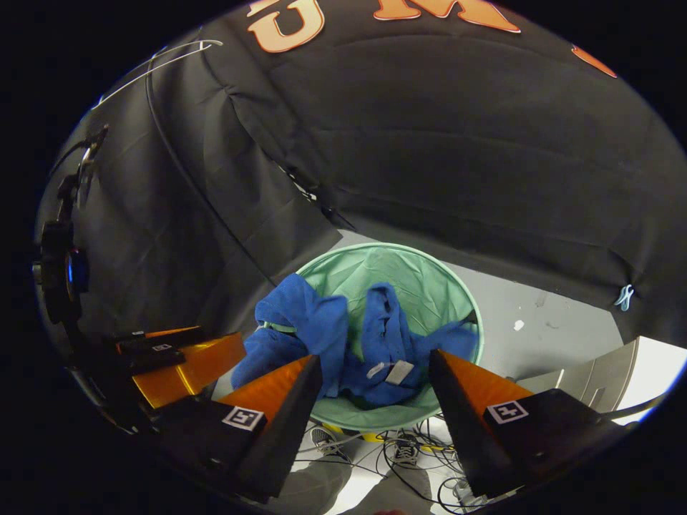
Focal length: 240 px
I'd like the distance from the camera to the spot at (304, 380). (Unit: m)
0.120

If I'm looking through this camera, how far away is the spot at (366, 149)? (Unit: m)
0.654

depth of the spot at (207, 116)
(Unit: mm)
626

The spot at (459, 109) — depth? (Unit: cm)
38.7

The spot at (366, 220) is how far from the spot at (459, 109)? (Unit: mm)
668

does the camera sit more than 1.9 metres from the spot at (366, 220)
no

